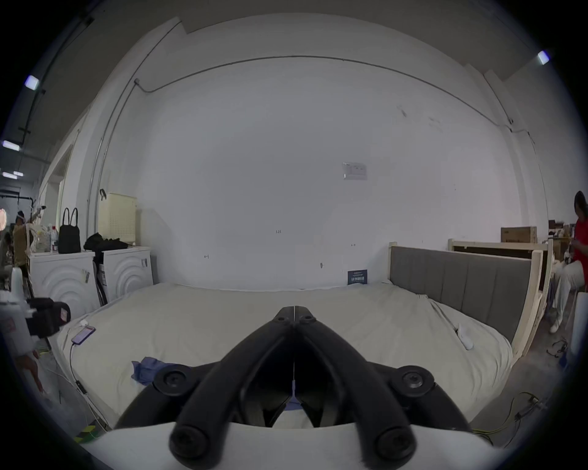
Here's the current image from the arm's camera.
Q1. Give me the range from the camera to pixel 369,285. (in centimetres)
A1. 126.5 centimetres

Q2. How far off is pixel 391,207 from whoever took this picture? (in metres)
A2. 1.389 metres

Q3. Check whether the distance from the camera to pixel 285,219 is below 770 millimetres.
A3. nope

